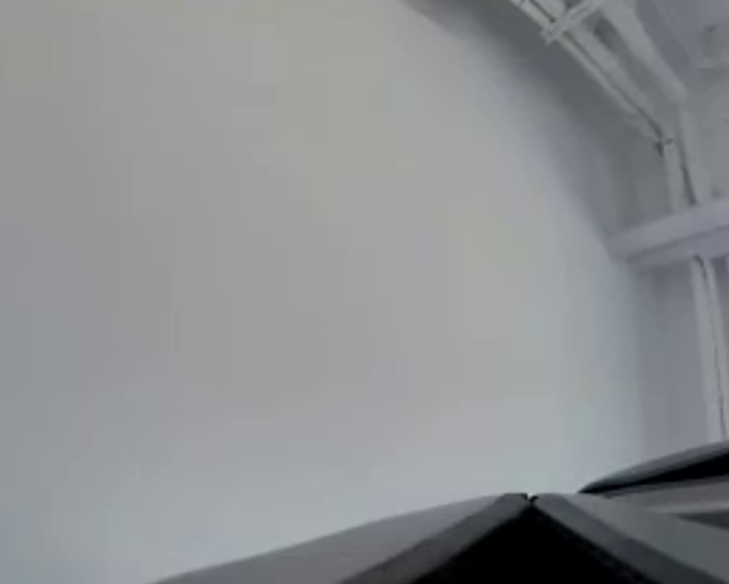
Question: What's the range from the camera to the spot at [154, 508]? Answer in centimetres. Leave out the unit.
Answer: 81.5

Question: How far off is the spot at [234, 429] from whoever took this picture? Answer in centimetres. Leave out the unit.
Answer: 91.8

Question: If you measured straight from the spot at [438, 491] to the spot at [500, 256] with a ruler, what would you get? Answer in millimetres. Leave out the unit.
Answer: 764

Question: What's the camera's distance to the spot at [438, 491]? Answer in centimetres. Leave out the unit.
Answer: 108.5

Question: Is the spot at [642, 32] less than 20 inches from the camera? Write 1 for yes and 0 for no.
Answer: 0

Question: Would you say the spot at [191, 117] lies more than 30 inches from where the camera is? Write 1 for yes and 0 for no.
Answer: 1

